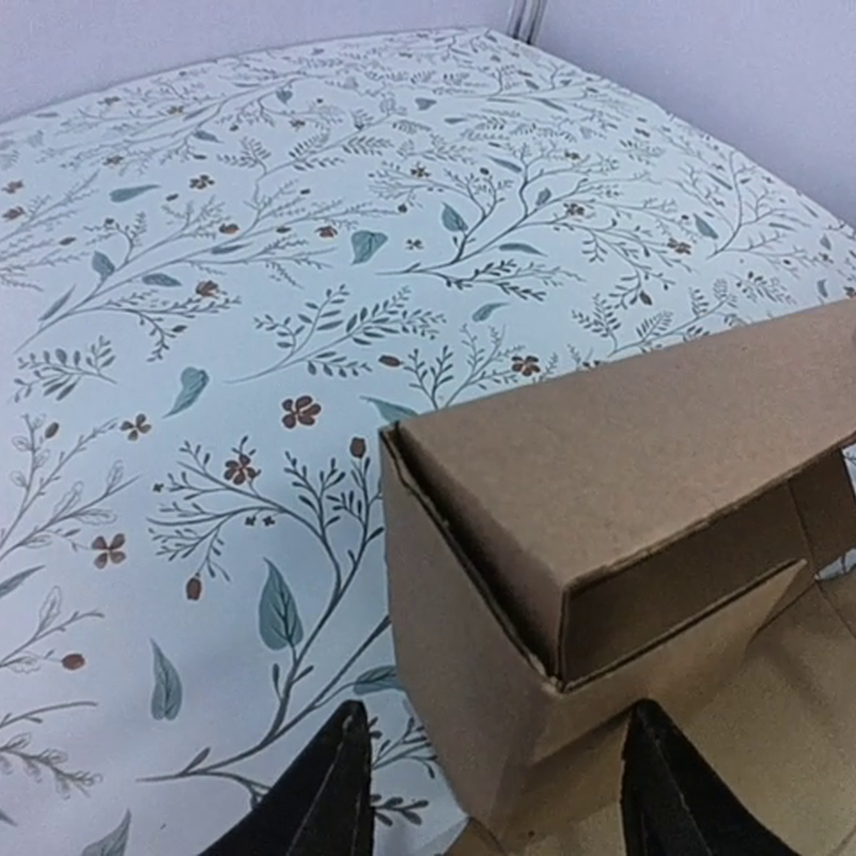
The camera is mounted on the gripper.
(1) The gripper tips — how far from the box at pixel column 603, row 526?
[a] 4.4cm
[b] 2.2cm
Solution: a
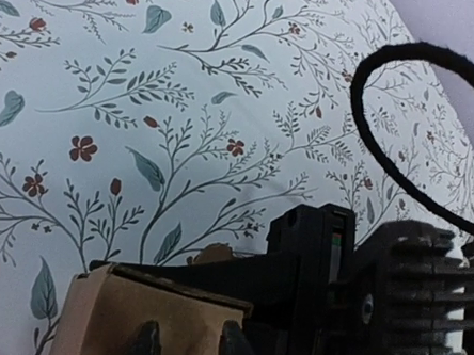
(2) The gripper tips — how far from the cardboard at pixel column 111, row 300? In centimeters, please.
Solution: 2.5cm.
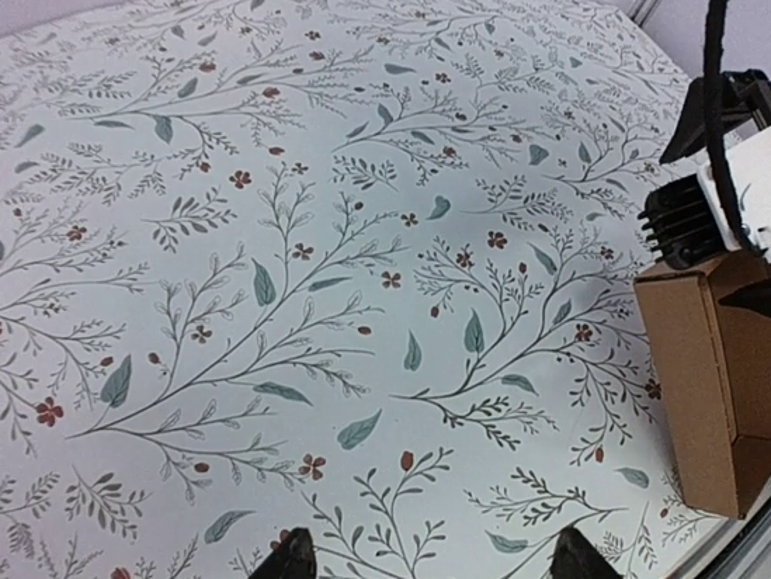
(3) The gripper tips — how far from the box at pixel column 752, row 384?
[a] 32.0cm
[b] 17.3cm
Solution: a
